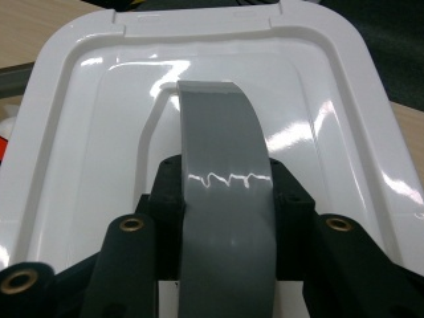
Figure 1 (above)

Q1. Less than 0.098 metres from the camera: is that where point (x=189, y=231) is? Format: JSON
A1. {"result": true}

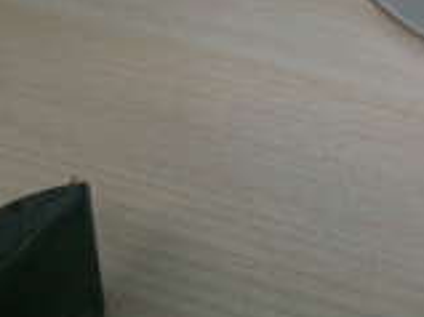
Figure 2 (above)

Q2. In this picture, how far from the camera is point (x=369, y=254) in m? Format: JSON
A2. {"result_m": 0.097}

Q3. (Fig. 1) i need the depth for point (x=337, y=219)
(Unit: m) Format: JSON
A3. {"result_m": 0.076}

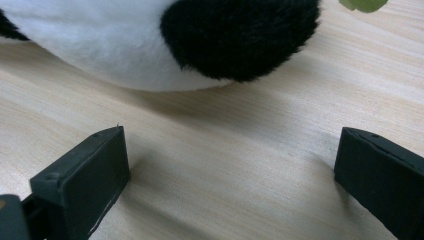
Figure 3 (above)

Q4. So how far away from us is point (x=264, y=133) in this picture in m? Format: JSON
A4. {"result_m": 0.128}

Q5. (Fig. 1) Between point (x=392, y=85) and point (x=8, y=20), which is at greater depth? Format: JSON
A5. {"result": "point (x=392, y=85)"}

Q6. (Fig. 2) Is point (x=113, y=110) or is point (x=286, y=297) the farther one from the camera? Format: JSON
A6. {"result": "point (x=113, y=110)"}

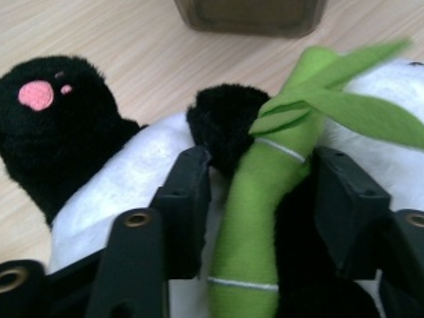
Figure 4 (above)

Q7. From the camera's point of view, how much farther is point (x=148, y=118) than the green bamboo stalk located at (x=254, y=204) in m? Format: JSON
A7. {"result_m": 0.148}

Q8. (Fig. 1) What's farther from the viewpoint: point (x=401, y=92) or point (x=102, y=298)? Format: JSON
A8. {"result": "point (x=401, y=92)"}

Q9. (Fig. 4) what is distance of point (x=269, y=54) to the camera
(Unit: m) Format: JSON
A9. {"result_m": 0.247}

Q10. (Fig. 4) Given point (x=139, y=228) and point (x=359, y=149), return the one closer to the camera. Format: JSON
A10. {"result": "point (x=139, y=228)"}

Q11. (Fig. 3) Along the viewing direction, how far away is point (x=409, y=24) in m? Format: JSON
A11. {"result_m": 0.158}

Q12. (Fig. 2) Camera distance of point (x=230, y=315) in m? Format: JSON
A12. {"result_m": 0.097}

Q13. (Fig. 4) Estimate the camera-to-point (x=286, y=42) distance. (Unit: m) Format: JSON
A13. {"result_m": 0.250}

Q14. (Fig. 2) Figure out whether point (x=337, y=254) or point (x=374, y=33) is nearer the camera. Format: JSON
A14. {"result": "point (x=337, y=254)"}

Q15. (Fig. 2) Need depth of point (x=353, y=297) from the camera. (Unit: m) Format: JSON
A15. {"result_m": 0.094}

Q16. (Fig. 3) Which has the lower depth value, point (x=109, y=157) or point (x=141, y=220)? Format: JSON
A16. {"result": "point (x=109, y=157)"}

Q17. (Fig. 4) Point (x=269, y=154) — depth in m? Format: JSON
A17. {"result_m": 0.099}

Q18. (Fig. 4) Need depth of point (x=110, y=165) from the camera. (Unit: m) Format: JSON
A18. {"result_m": 0.127}

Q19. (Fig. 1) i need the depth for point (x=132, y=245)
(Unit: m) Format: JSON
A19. {"result_m": 0.064}

